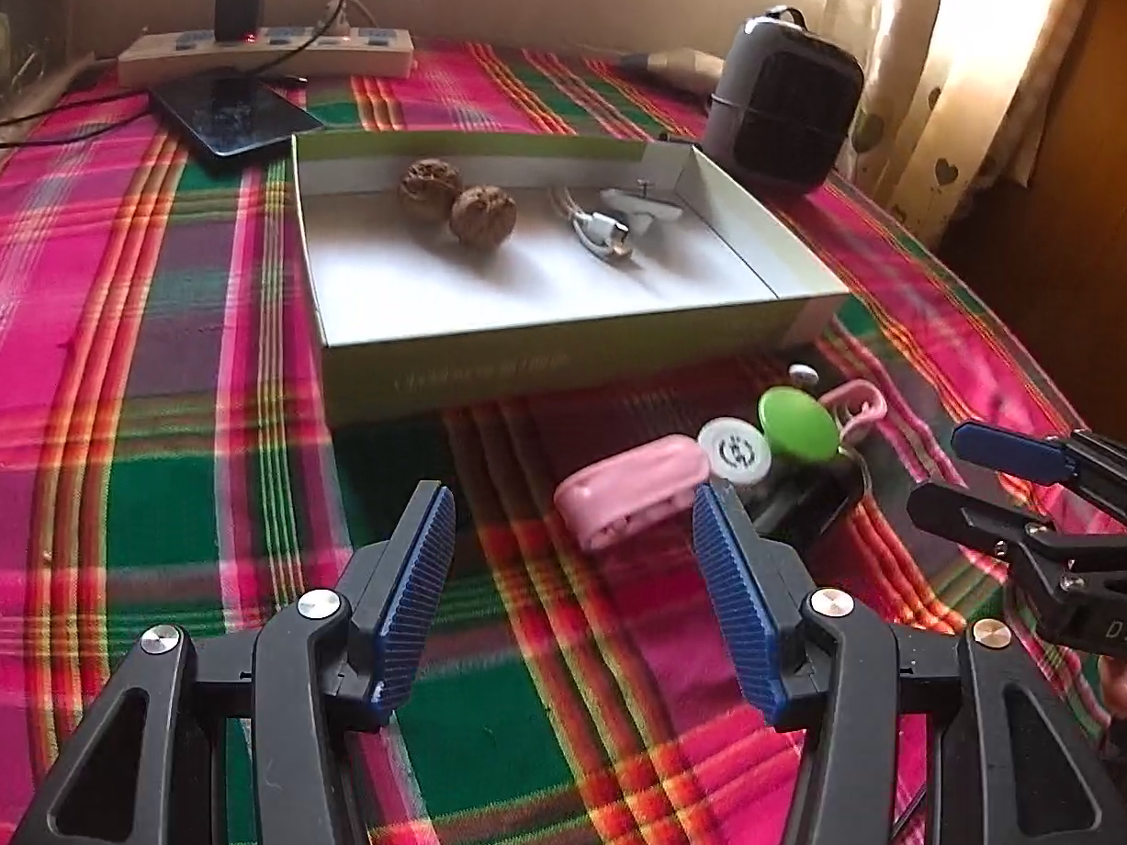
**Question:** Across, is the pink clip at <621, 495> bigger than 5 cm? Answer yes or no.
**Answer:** no

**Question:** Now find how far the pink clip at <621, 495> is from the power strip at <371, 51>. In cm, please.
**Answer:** A string stretched from the power strip at <371, 51> to the pink clip at <621, 495> would measure 39.9 cm.

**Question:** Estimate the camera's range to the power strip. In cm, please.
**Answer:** Seen from the camera, the power strip lies at a depth of 38.4 cm.

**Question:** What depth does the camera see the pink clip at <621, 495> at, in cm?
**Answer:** The picture puts the pink clip at <621, 495> at a depth of 15.6 cm.

